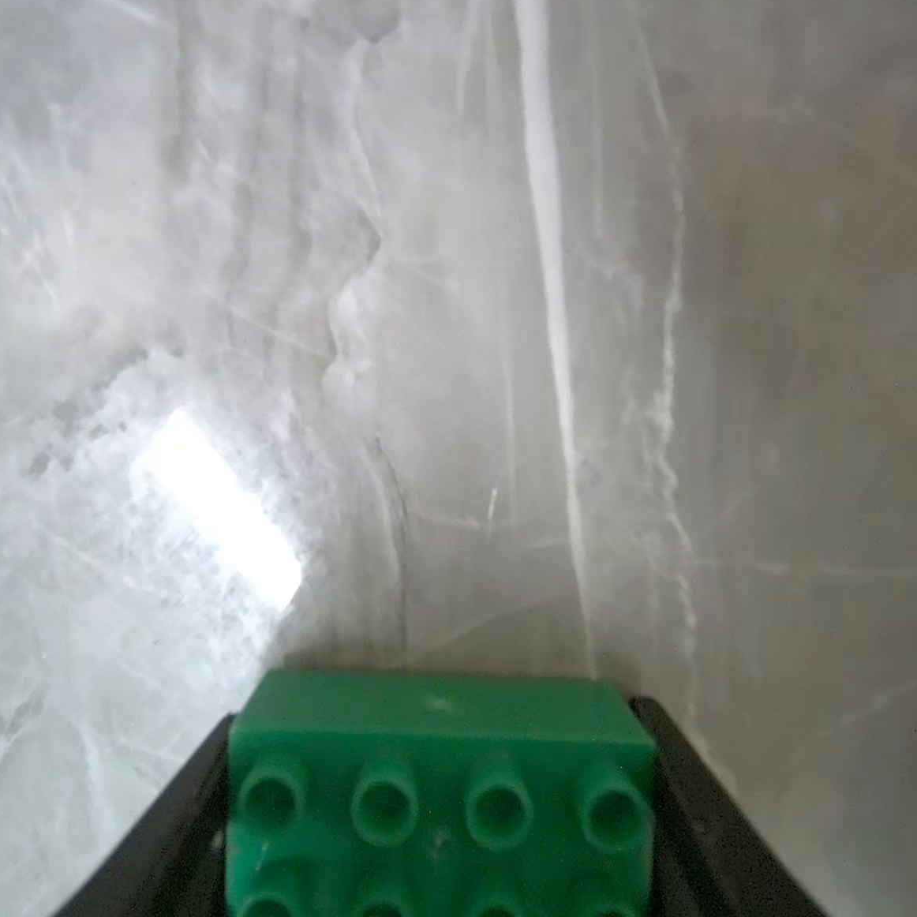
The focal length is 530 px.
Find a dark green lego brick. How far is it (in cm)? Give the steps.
Location: (426, 796)
Opposite edges: (230, 793), (651, 800)
Span in the image = sqrt((651 - 230)^2 + (800 - 793)^2) = 421 px
True span: about 5.9 cm
Depth = focal length * true span / span in the image = 530 * 5.9 / 421 = 7.4 cm
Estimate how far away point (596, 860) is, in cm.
7.6
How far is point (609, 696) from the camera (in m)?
0.091
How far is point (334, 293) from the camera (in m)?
0.093
